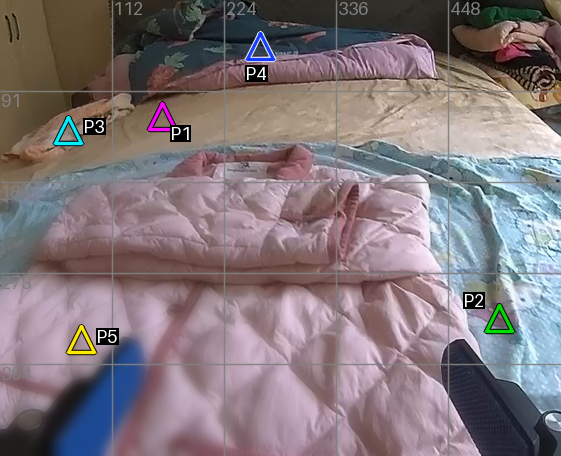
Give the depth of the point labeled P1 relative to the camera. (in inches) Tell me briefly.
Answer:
44.7 in from the camera.
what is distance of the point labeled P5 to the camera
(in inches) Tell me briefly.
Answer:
It's about 12.4 in away.
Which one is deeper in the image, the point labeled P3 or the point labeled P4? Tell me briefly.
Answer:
That's the point labeled P4.
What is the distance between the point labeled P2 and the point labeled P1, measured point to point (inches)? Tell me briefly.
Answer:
I'd say 44.1 in.
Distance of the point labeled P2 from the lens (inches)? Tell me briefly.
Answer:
12.2 in.
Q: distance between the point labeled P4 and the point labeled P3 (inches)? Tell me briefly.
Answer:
Roughly 31.5 in.
